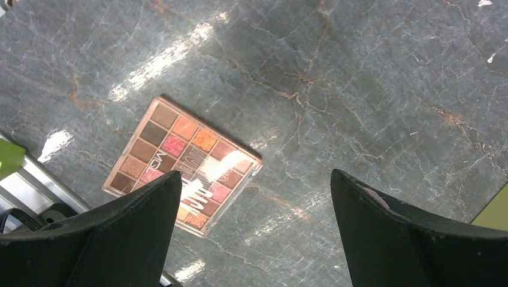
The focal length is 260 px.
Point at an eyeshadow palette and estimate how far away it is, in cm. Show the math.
Pixel: (183, 164)
Edges: (130, 140), (233, 202)
Apparent size = sqrt((233 - 130)**2 + (202 - 140)**2) = 120 px
Physical size ~ 10.8 cm
Distance from the camera = focal length * physical size / apparent size = 260 * 10.8 / 120 = 23.4 cm
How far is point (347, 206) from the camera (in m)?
0.12
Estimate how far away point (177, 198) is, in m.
0.14
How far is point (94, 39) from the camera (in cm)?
19.0
